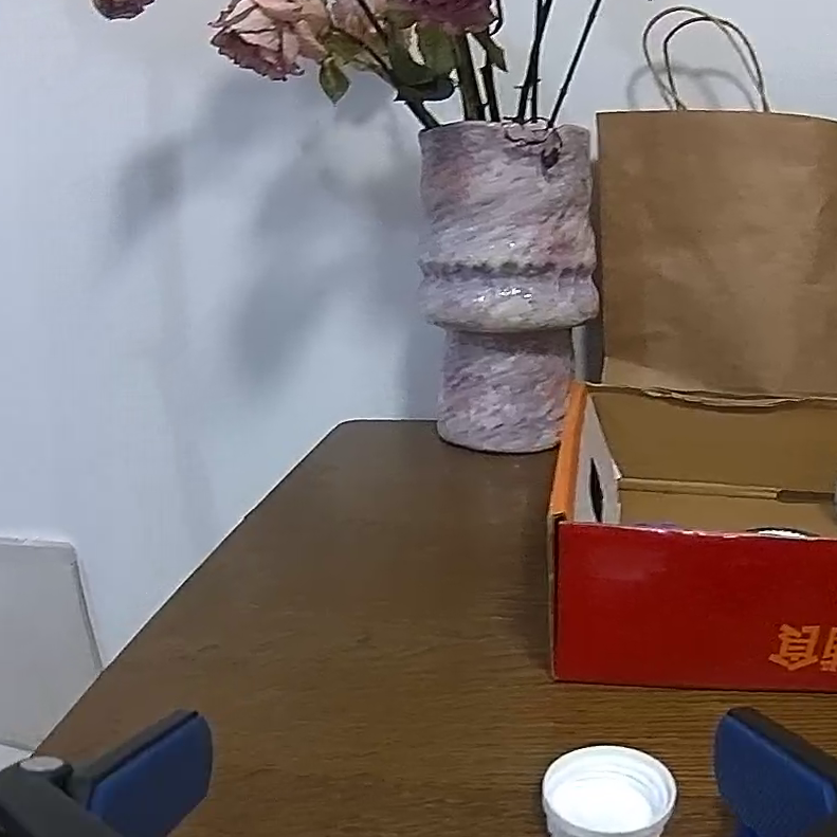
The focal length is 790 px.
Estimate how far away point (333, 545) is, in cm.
44.5
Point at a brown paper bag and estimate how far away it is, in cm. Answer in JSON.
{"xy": [724, 213], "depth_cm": 54.4}
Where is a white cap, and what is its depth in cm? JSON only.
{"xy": [606, 796], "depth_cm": 22.9}
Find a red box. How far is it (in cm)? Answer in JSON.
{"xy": [666, 590], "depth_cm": 28.7}
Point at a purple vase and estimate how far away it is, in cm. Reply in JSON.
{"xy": [507, 194], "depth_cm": 50.3}
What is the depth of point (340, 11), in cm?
49.9
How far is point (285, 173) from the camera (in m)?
0.640
